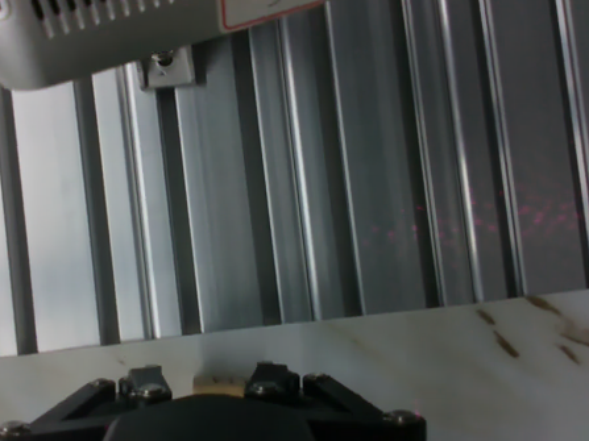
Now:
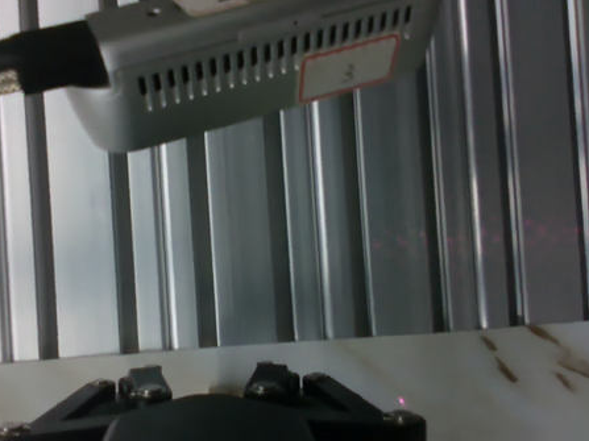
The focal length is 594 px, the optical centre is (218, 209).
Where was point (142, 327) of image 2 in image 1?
[123, 318]
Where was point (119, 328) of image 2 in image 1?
[98, 321]
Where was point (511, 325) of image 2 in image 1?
[509, 297]
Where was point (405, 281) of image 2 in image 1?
[393, 255]
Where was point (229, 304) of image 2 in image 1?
[212, 289]
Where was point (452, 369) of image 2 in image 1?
[449, 345]
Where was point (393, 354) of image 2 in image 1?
[385, 333]
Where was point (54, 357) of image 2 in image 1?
[33, 352]
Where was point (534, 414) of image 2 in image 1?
[539, 389]
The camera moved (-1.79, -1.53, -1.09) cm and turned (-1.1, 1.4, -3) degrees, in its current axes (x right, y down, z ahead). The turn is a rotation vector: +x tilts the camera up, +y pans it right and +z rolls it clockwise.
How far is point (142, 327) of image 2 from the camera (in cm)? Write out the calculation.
Same point in image 1: (123, 318)
Lens distortion: small
With the camera's turn undone = (123, 318) rotated by (1.1, -1.4, 3) degrees = (103, 301)
Parallax in x = 103 - 142 = -39 px
Pixels from centre = 103 - 218 = -115 px
Depth = (focal length * move right - pixels from centre * move ahead) / parallax = (594 * (-1.79) - (-115) * (-1.09)) / (-39) = (-1063.26 - 125.35) / (-39) = -1188.61 / (-39) = 30.5 cm
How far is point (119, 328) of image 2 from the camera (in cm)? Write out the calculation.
Same point in image 1: (98, 321)
Lens distortion: small
With the camera's turn undone = (98, 321) rotated by (1.1, -1.4, 3) degrees = (78, 303)
Parallax in x = 78 - 119 = -41 px
Pixels from centre = 78 - 218 = -140 px
Depth = (focal length * move right - pixels from centre * move ahead) / parallax = (594 * (-1.79) - (-140) * (-1.09)) / (-41) = (-1063.26 - 152.6) / (-41) = -1215.86 / (-41) = 29.7 cm
